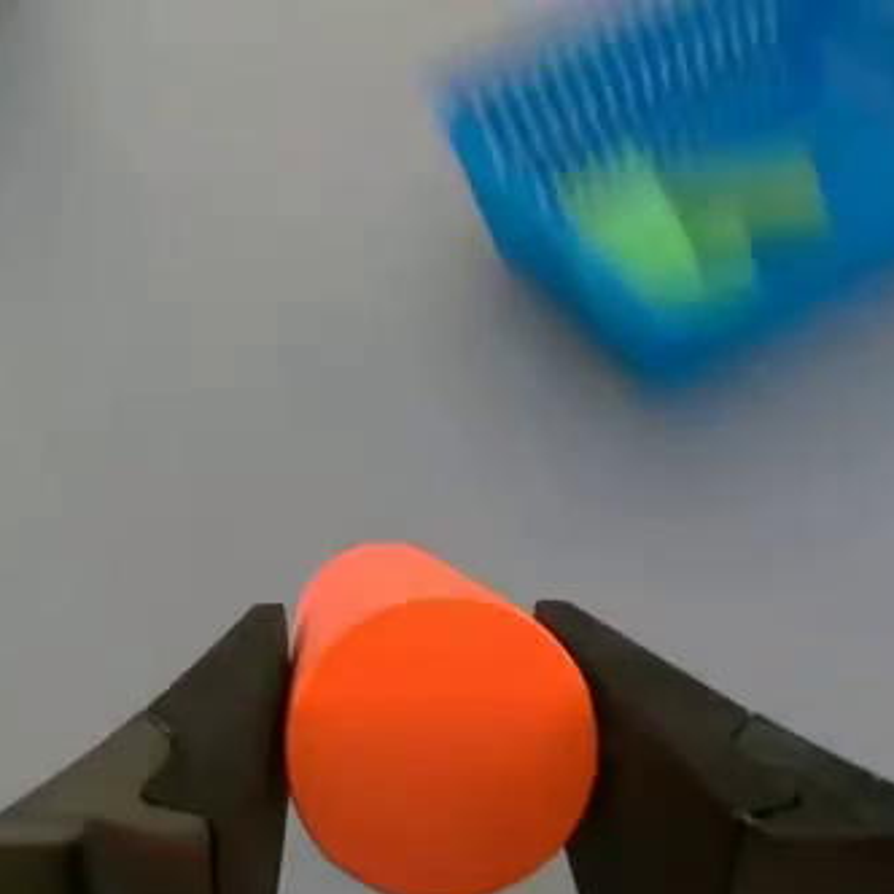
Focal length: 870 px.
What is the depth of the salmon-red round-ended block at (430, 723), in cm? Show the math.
Real span ≈ 2.7 cm
Endpoints: (286, 723), (593, 723)
Apparent span = 593 − 286 = 307 px
Depth = focal length × real span / apparent span = 870 × 2.7 / 307 = 7.7 cm
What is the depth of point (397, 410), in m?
0.27
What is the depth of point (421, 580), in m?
0.09
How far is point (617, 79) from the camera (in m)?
0.28
